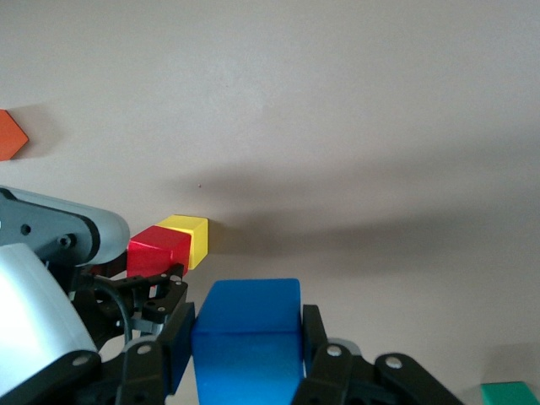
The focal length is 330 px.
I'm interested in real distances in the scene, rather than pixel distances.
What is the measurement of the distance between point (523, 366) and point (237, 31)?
1.698 feet

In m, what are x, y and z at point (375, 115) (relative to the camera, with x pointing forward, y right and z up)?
(0.352, 0.111, 0.096)

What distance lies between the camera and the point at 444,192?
359mm

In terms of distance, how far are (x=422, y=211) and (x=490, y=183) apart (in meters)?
0.07

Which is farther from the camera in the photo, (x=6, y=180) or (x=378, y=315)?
(x=6, y=180)

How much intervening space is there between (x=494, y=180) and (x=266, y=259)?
0.894 ft

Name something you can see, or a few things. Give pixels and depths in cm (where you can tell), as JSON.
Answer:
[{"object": "green cube", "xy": [510, 393]}, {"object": "red block", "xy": [156, 248], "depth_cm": 32.3}, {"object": "blue block", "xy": [249, 337], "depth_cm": 13.6}, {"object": "yellow cube", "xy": [199, 238], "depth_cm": 39.1}]

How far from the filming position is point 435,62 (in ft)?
1.08

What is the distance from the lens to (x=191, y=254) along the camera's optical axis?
0.38 metres

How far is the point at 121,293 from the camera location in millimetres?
226

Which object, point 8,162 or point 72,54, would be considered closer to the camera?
point 72,54

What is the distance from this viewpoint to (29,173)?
446 millimetres

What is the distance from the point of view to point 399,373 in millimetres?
101

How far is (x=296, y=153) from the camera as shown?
1.236ft

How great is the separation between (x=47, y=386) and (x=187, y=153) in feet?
1.07

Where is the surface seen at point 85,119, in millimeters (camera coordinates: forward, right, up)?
(412, -237, 107)

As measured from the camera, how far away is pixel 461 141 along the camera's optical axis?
343 millimetres

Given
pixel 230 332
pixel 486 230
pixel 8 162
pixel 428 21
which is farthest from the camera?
pixel 8 162
